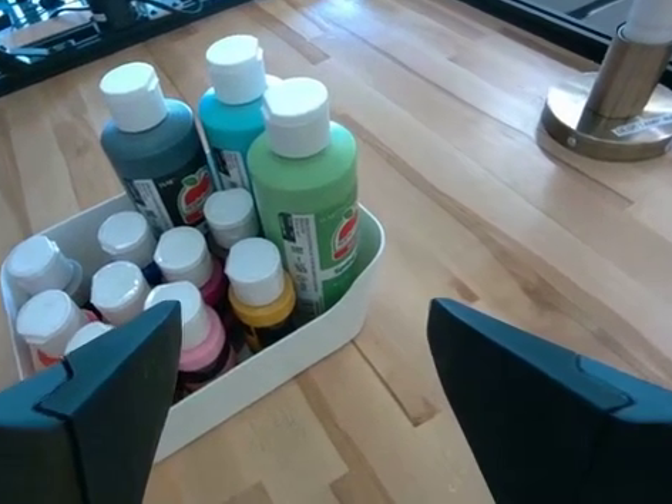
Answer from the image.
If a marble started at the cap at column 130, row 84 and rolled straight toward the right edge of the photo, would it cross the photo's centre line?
Yes.

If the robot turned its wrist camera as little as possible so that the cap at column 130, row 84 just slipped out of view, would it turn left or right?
Right.

